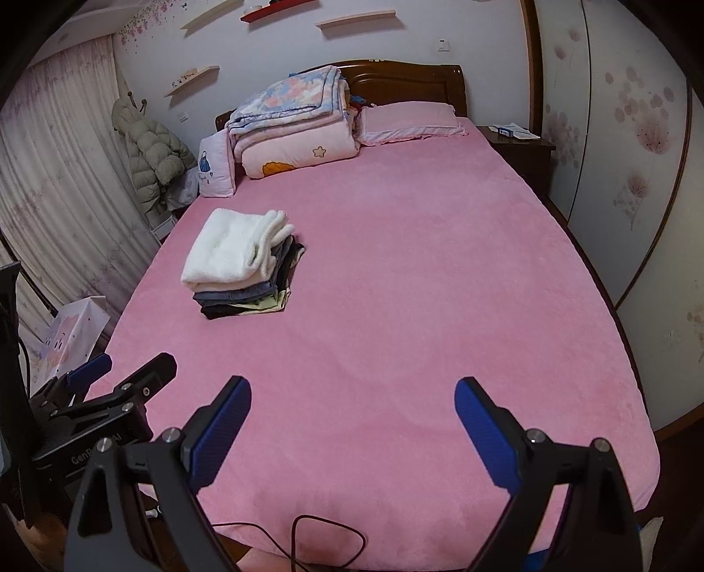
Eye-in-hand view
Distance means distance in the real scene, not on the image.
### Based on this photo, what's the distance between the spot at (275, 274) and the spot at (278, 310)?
It's about 0.092 m.

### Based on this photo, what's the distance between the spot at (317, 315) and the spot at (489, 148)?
It's about 1.196 m.

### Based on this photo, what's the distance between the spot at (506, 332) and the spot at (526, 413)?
It's about 0.175 m.

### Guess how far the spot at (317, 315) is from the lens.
The depth is 0.625 m.

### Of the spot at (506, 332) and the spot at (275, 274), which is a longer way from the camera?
It's the spot at (275, 274).

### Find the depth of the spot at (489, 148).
1.059 m from the camera.

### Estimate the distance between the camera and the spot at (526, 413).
Looks like 0.363 m.

